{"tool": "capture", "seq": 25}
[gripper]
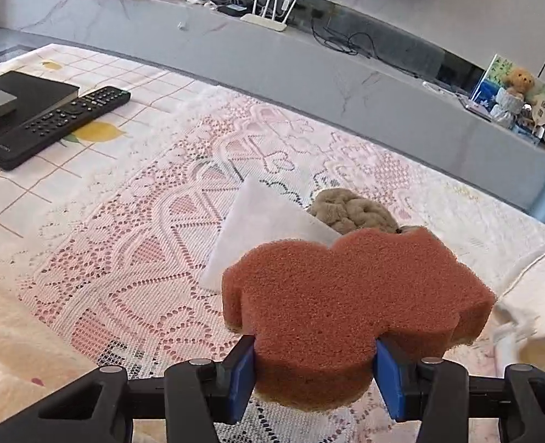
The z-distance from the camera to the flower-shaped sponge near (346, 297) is 15.7 centimeters.
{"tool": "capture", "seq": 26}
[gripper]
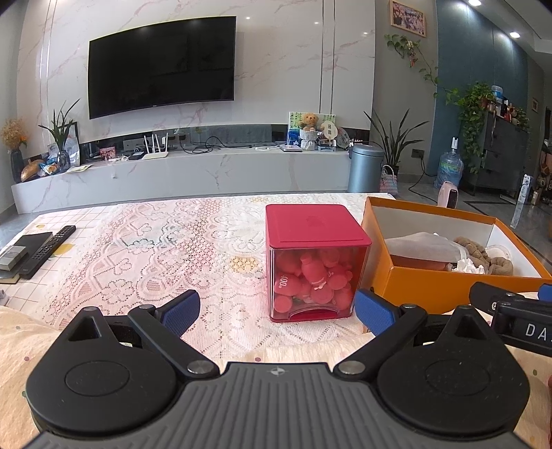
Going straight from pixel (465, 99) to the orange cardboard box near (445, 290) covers 271.2 centimeters.
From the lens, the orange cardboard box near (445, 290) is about 23.3 centimeters away.
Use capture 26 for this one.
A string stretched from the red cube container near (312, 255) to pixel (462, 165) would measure 260.9 centimeters.
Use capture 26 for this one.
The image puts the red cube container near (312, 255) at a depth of 28.7 centimeters.
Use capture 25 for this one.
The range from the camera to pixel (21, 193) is 32.1 centimeters.
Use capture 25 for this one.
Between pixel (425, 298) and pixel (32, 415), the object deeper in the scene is pixel (425, 298).
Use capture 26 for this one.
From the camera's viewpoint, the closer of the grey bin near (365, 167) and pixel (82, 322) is pixel (82, 322).
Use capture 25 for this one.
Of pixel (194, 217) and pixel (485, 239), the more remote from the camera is pixel (485, 239).
